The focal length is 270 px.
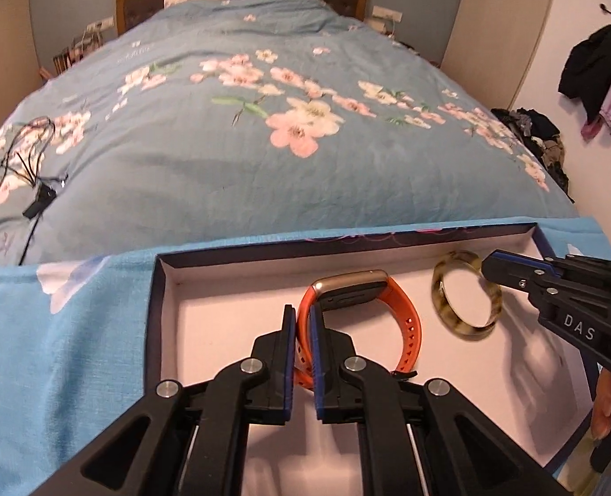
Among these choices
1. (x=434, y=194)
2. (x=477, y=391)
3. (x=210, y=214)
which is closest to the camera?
(x=477, y=391)

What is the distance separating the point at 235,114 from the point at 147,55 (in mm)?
540

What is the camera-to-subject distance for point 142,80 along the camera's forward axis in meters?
0.43

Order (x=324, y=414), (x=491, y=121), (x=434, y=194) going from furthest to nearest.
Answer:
(x=491, y=121)
(x=434, y=194)
(x=324, y=414)

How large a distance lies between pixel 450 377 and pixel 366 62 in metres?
0.93

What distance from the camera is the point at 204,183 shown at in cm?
29.0

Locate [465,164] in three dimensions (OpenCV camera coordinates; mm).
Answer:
(292, -149, 416)

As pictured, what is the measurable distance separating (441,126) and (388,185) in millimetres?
329

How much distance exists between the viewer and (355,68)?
2.274 feet

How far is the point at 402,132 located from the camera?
429mm

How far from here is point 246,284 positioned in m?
0.15

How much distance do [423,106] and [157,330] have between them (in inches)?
28.88

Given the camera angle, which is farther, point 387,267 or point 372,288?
point 387,267

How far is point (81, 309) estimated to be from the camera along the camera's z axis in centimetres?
12.2

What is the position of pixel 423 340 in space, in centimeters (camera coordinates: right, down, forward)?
(7.2, 5.7, 14.8)

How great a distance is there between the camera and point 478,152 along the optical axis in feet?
1.55

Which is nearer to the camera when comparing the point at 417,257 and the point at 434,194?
the point at 417,257

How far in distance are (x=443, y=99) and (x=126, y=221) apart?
33.90 inches

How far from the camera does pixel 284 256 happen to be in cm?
14.4

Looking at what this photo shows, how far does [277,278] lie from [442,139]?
1.589 ft

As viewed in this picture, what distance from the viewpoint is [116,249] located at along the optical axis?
9.52 inches

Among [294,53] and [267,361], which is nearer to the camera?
[267,361]

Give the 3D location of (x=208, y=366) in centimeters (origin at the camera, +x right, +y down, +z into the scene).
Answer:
(-5.1, 6.2, 12.7)
